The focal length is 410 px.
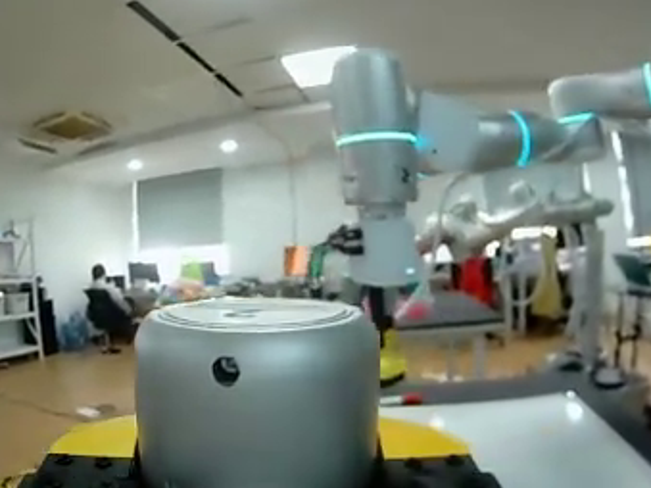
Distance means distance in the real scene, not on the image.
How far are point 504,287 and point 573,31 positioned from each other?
105.48 inches

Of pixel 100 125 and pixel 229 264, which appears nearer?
pixel 100 125

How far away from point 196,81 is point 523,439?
3.517 m

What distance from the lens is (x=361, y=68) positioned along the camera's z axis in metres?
0.449

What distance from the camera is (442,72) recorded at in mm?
3473

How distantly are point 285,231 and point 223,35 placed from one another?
2.971 meters

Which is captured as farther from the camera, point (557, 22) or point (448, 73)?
point (448, 73)

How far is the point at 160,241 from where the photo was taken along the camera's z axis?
207.49 inches

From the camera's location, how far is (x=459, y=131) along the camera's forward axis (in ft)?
1.695

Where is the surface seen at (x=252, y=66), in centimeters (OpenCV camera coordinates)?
(-57.2, -148.4, 312.4)

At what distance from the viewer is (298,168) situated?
523.7cm

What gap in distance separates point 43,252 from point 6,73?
9.041 ft

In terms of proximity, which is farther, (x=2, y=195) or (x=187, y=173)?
(x=187, y=173)

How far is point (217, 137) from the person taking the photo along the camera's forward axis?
173.22 inches

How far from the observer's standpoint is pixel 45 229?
14.301ft

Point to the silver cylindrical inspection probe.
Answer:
[258,423]

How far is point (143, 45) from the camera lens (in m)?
2.488

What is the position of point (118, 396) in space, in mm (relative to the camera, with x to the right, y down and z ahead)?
(-1643, 1255, 2821)
